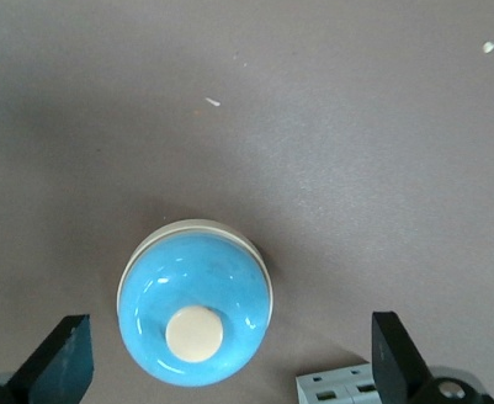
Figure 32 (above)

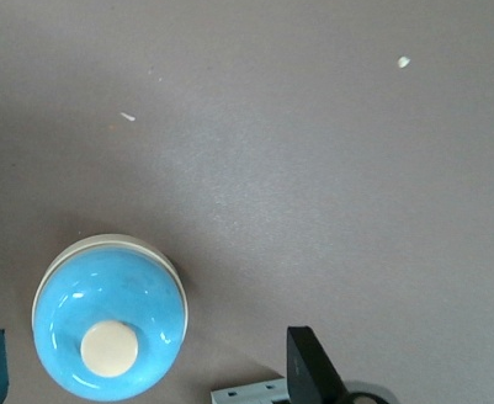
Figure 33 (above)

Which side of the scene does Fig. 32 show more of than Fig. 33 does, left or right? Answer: left
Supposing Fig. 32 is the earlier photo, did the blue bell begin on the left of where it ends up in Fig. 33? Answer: no
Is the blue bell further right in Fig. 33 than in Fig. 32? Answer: no
